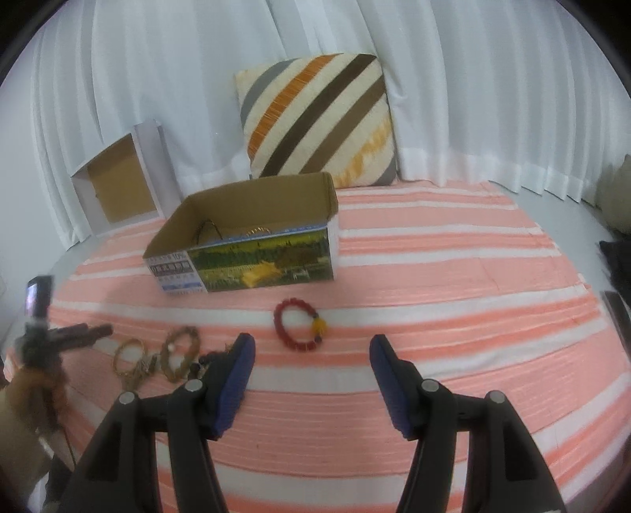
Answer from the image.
What is the depth value of the spot at (188,311) (cm)? Just the number.
30.2
What is the depth value of the spot at (157,98) (cm)? Just the number.
47.1
What is the depth value of the spot at (256,404) (cm)? Just the number.
19.5
What is the depth value of the spot at (335,133) (cm)? Just the number.
49.5
What is the depth value of the spot at (177,244) (cm)? Just the number.
37.9
What is the depth value of the spot at (498,261) (cm)? Just the number.
29.6
Can you tell how far the spot at (332,448) is from the camera (cm)? Just the number.
15.6
Calculate the distance from the spot at (498,261) to the spot at (335,133). Answer in cm. Just the number.
43.2
